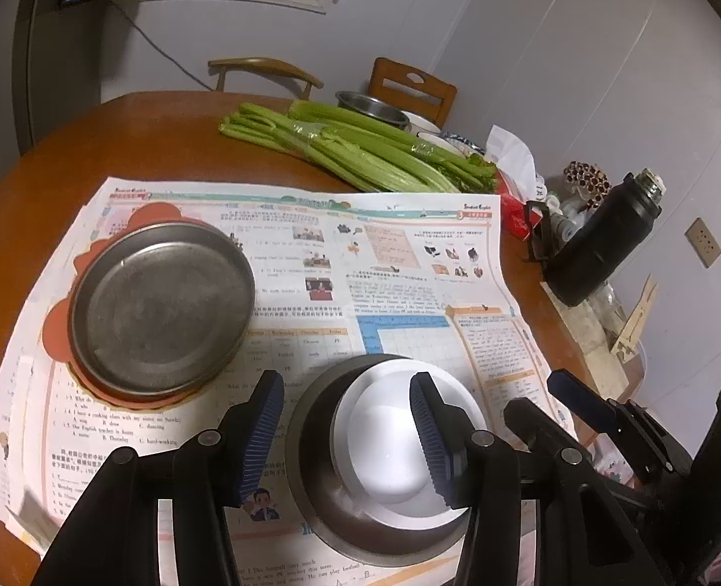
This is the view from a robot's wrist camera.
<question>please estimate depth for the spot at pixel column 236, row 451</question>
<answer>7.2 cm</answer>
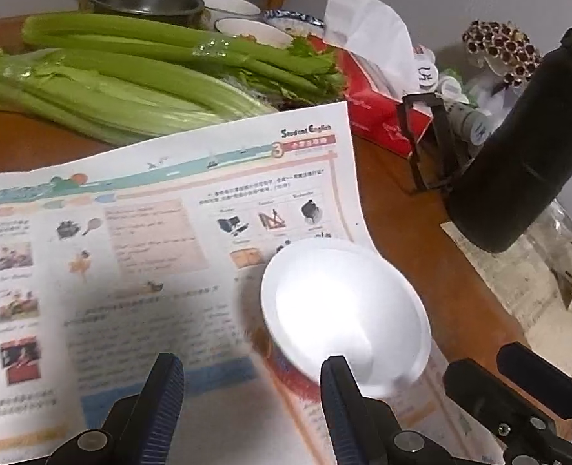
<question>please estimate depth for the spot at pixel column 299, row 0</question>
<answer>113.9 cm</answer>
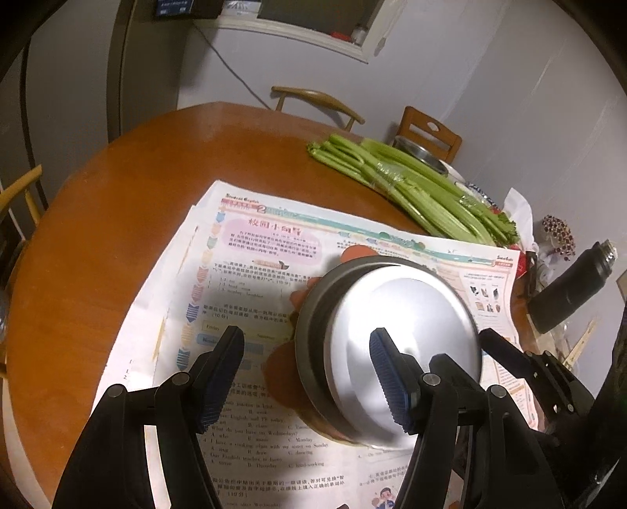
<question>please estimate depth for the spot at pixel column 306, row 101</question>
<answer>106.0 cm</answer>
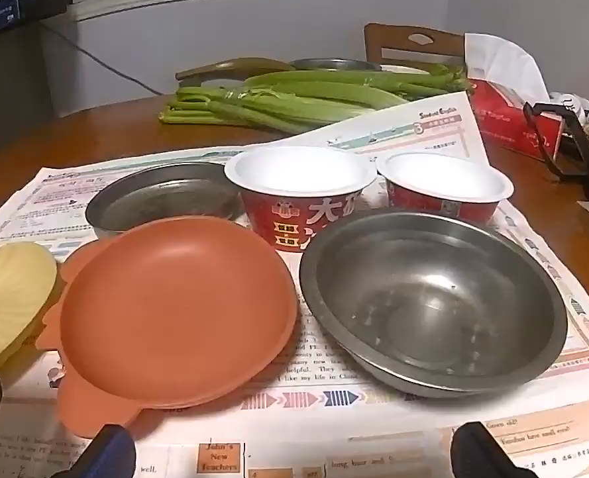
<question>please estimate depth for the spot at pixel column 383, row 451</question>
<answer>16.0 cm</answer>
